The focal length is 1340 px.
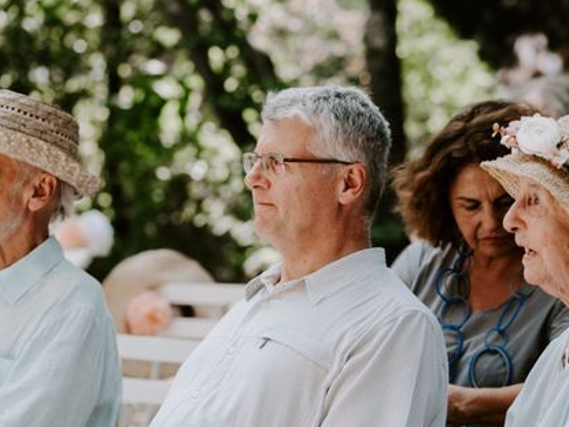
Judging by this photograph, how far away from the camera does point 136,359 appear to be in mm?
4127

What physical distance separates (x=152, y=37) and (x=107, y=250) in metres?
1.20

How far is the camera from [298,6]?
28.6 feet

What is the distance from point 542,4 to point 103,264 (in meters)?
3.02

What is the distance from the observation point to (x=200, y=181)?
748cm

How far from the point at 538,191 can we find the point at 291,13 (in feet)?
20.2

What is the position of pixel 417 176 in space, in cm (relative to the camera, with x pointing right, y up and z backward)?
(36, 10, -366)

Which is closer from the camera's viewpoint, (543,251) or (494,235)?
(543,251)

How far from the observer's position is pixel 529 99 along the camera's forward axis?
4261mm

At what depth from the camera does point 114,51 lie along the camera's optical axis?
7.44 m

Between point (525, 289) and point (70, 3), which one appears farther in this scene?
point (70, 3)

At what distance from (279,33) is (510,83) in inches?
60.0

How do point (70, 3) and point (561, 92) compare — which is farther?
point (70, 3)

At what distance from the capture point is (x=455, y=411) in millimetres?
3233

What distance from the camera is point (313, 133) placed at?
10.3 feet

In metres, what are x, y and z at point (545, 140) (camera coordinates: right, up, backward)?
(0.49, 0.14, -2.54)

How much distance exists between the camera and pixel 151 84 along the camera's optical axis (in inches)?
270

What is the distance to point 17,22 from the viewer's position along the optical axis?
23.9 feet

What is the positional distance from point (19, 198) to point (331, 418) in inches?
46.7

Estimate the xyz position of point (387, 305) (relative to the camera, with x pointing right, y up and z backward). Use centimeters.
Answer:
(23, -20, -296)

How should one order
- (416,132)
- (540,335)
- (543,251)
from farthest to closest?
(416,132) → (540,335) → (543,251)

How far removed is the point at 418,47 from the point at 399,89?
294cm

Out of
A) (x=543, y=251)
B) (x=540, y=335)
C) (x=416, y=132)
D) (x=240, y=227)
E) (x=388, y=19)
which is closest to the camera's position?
(x=543, y=251)
